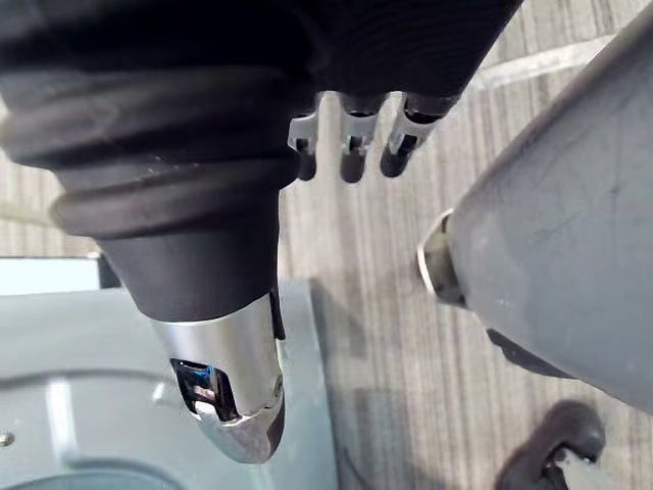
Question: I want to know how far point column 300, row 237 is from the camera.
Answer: 53.7 cm or so.

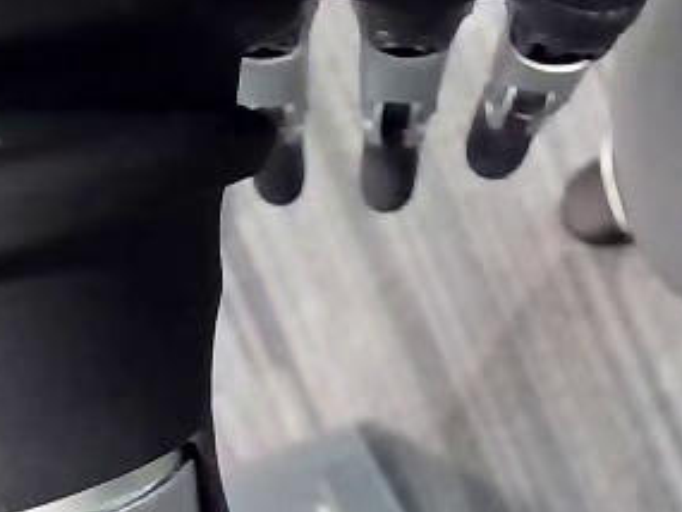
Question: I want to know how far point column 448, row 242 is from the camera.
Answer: 58.1 cm or so.

